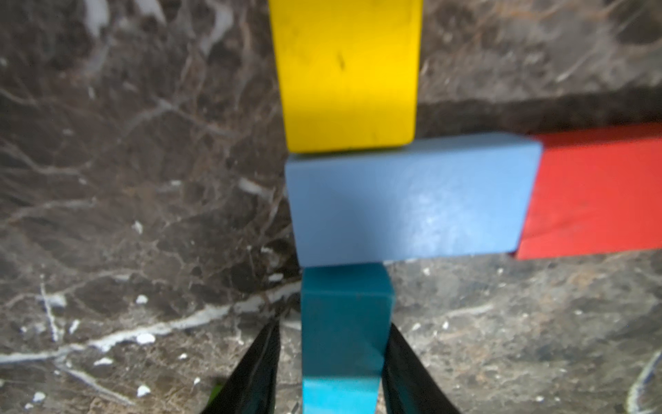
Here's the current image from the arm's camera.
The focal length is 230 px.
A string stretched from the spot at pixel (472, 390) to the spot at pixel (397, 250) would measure 9.5 cm.
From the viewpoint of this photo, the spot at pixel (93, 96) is 6.3 cm away.
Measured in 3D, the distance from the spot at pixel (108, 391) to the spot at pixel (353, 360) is 12.4 cm.
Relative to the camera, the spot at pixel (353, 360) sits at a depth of 7.6 cm.
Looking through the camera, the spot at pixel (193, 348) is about 9.9 cm away.
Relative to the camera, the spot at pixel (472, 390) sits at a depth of 10.6 cm.
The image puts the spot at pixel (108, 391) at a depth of 11.1 cm.
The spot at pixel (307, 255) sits 6.3 cm from the camera.
